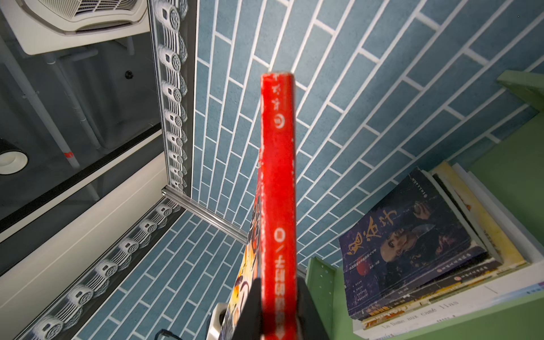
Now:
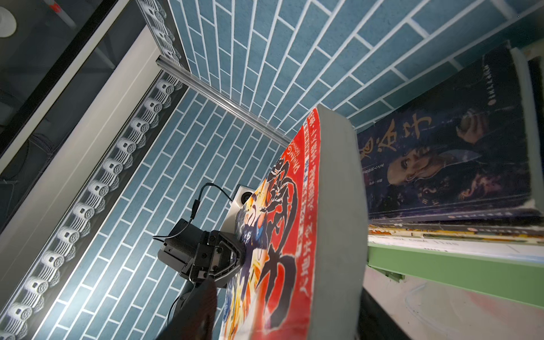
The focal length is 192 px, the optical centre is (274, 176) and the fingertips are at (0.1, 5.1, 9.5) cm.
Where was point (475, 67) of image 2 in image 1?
[407, 180]
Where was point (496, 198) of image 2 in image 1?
[456, 246]
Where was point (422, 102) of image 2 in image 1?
[385, 202]
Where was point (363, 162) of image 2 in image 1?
[358, 253]
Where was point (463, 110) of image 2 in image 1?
[412, 202]
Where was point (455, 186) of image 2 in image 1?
[430, 248]
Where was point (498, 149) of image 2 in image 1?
[441, 218]
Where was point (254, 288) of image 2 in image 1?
out of view
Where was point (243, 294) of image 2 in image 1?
out of view
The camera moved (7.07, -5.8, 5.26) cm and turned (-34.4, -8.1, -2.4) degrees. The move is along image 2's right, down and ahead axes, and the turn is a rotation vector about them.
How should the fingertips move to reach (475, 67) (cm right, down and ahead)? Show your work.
In image 1: (407, 180)
Lens distortion: small, but non-square pixels can throw off triangulation
Depth by eye ≈ 18.8 cm
Right of the camera ≈ 19.7 cm
Down from the camera ≈ -10.0 cm
From the fingertips = (right, down, depth) − fingertips = (19.7, -10.0, 18.8) − (0.1, 5.1, 9.5) = (19.6, -15.1, 9.3) cm
Between the fingers? no
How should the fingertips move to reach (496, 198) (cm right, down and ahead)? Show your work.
In image 1: (456, 246)
Lens distortion: small, but non-square pixels can throw off triangulation
Depth by eye ≈ 14.0 cm
Right of the camera ≈ 16.3 cm
Down from the camera ≈ 1.5 cm
From the fingertips = (right, down, depth) − fingertips = (16.3, 1.5, 14.0) − (0.1, 5.1, 9.5) = (16.2, -3.6, 4.5) cm
Between the fingers? no
